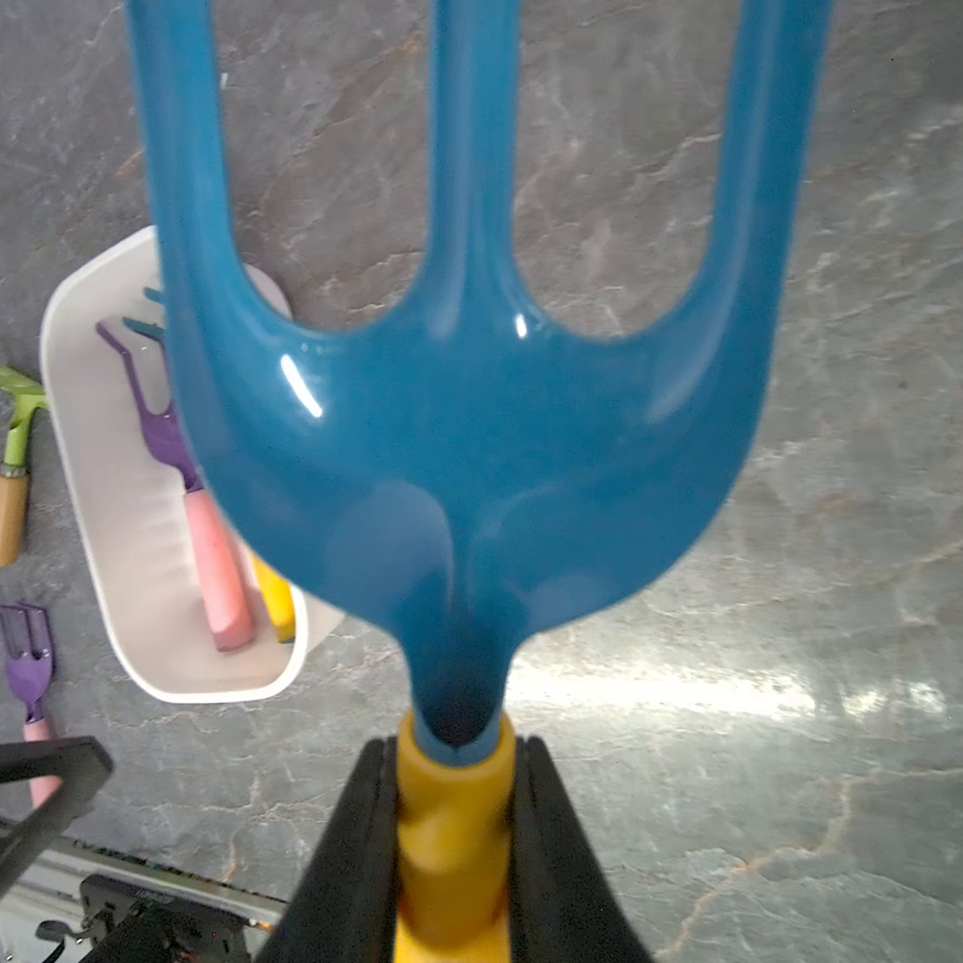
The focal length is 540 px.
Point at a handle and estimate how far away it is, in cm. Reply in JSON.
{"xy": [229, 619], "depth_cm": 35.2}
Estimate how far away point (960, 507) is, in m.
0.21
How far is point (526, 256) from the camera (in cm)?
27.0
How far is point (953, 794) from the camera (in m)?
0.23
